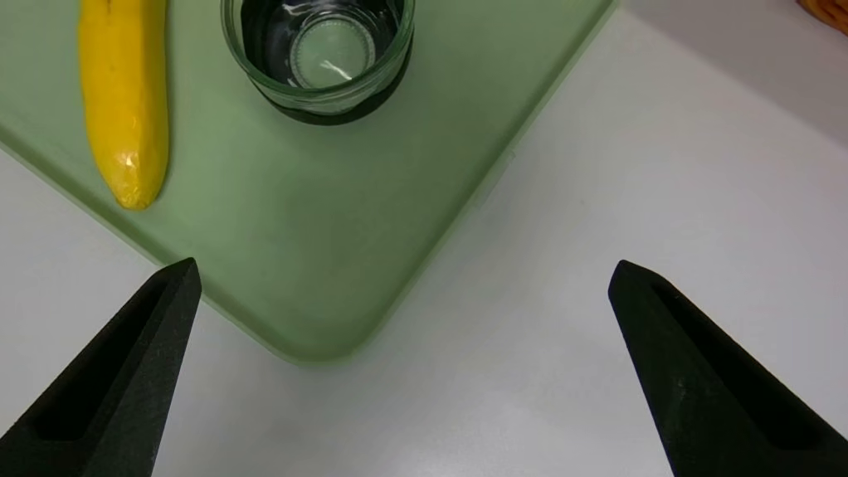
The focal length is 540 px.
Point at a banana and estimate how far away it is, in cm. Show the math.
Location: (124, 99)
Edge pixels: (83, 105), (168, 104)
Size in pixels = sqrt((168 - 83)^2 + (105 - 104)^2) = 85 px
Real size: about 3.6 cm
Depth = focal length * real size / size in pixels = 540 * 3.6 / 85 = 22.9 cm
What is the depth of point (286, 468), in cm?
26.3
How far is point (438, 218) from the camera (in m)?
0.26
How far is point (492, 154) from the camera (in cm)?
25.5
